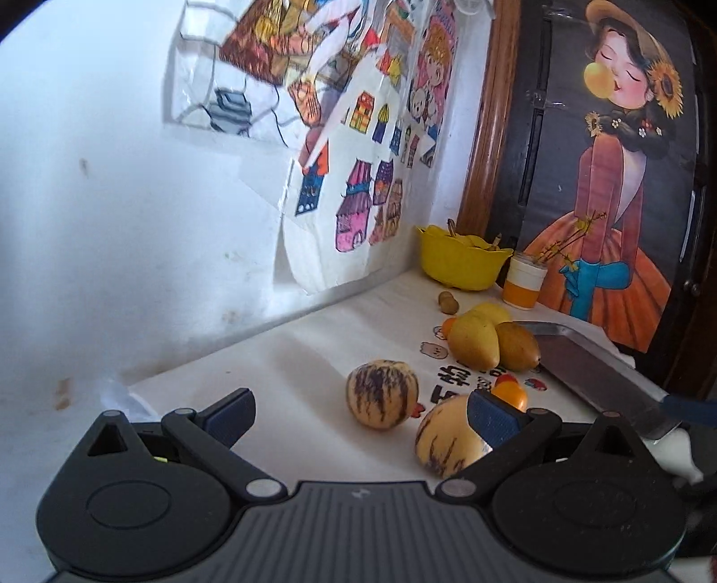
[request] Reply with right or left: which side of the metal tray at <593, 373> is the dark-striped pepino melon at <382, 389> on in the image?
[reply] Left
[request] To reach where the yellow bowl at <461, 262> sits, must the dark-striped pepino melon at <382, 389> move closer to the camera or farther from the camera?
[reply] Farther
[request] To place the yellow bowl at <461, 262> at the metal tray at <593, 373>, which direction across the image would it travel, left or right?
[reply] Right
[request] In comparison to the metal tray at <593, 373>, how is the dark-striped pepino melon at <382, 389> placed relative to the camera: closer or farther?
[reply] Closer
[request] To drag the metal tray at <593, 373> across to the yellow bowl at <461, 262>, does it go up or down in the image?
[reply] Up
